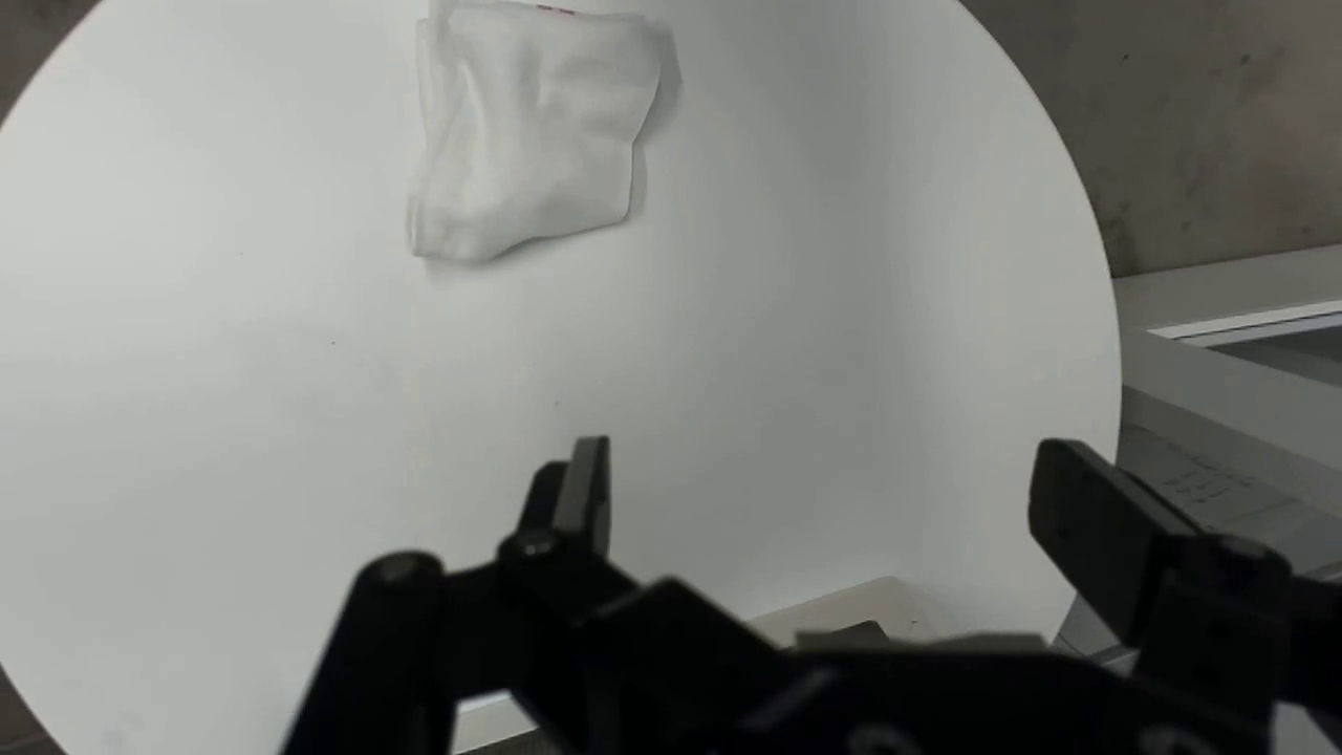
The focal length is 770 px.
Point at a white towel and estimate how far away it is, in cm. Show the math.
Position in the image: (538, 71)
Edge pixels: (426, 128), (633, 139)
Size in pixels = sqrt((633 - 426)**2 + (139 - 128)**2) = 207 px
True size ~ 13.5 cm
Distance from the camera = focal length * true size / size in pixels = 770 * 13.5 / 207 = 50.2 cm
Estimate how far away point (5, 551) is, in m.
0.54
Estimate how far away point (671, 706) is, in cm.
8.6
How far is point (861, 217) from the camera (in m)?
0.56
